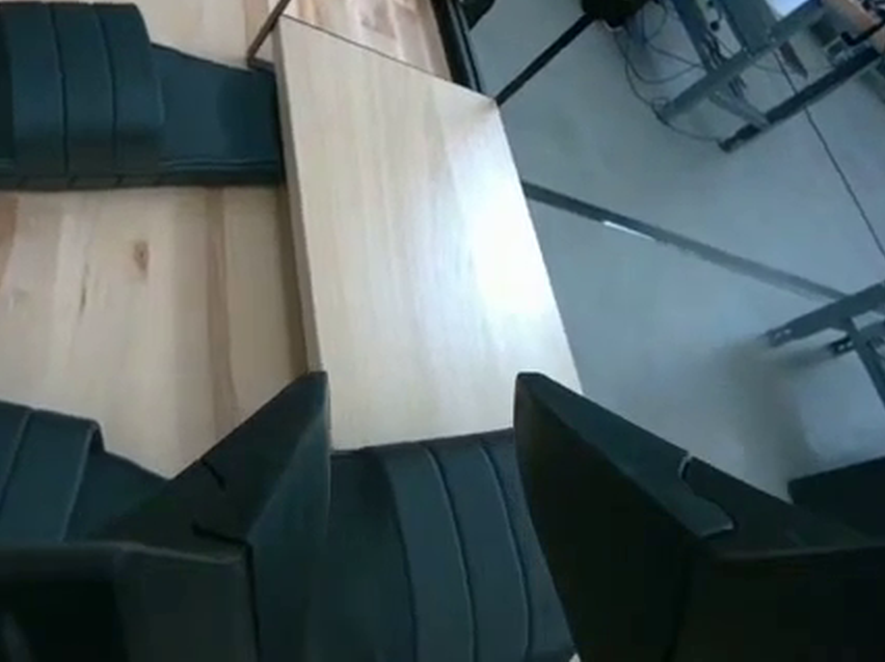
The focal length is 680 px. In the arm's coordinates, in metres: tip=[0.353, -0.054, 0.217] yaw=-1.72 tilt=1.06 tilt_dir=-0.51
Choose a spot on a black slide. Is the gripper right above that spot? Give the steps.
Black slide: pixel (25, 98)
Spot straight below the gripper: (94, 597)
Offset right in the picture: about -0.086 m
Offset up in the picture: about 0.191 m
Picture right, in the arm's axes = (cos(yaw), sin(yaw)) = (cos(-1.72), sin(-1.72)) = (-0.149, -0.989)
Picture up, in the arm's axes = (-sin(yaw), cos(yaw)) = (0.989, -0.149)
Move = offset right * picture right + offset up * picture up = -0.086 * (-0.149, -0.989) + 0.191 * (0.989, -0.149) = (0.202, 0.057) m
New position = tip + move = (0.353, -0.054) + (0.202, 0.057) = (0.555, 0.003) m
Distance to move = sqrt(0.202^2 + 0.057^2) = 0.210 m
Lined up (within 0.02 m)? 0.210 >= 0.02, so no
